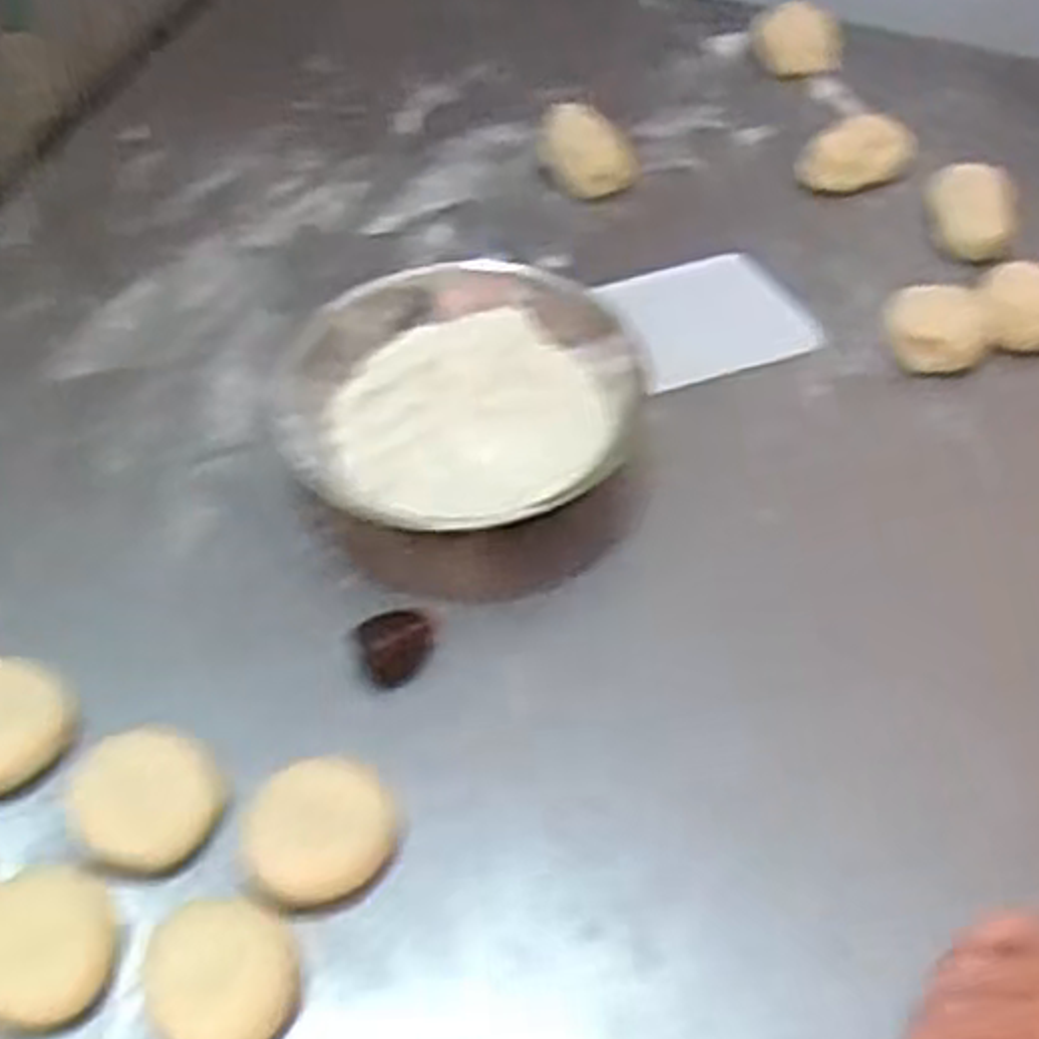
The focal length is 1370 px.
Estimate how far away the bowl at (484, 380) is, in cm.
73.3
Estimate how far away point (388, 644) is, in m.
0.668
